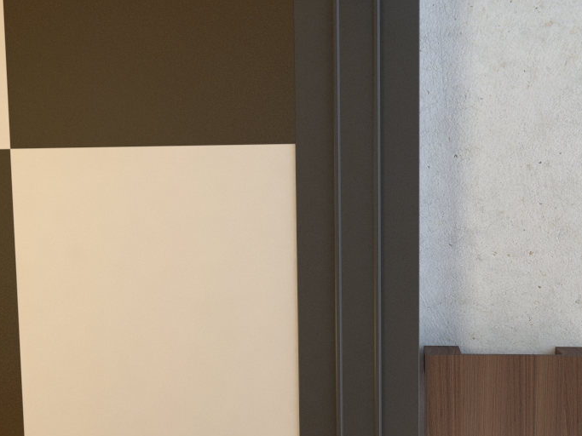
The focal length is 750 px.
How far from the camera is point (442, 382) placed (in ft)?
4.97

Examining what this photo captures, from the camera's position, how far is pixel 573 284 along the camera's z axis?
1.57 metres

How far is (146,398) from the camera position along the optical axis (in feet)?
5.16

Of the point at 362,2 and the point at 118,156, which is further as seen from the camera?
the point at 118,156

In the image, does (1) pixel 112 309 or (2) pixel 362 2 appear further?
(1) pixel 112 309

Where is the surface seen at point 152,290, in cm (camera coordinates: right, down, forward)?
(-28, 15, 156)

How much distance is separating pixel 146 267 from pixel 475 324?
2.33ft

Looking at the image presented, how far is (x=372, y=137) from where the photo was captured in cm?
147

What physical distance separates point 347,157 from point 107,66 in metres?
0.52

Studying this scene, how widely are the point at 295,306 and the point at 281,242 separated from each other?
0.13 meters

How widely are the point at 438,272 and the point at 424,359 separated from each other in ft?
0.64

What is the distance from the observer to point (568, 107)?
5.12 feet

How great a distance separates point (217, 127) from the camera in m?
1.53

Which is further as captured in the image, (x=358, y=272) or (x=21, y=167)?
(x=21, y=167)

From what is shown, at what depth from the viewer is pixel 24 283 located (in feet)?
5.26

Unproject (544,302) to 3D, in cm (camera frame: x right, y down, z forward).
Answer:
(54, 18, 158)

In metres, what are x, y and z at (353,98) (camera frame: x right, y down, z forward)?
(0.12, -0.23, 1.48)

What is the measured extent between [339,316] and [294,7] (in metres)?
0.61

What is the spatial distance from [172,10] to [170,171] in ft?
1.04

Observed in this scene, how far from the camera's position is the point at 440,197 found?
1604 millimetres

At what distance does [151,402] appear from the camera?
1.57 meters
